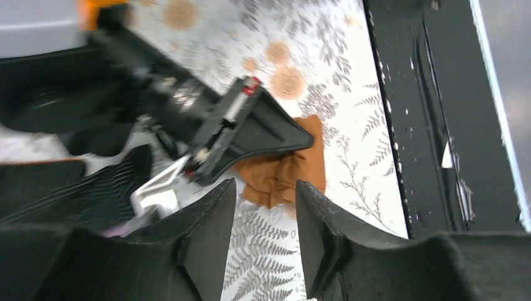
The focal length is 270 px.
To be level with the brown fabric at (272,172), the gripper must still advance 10 centimetres.
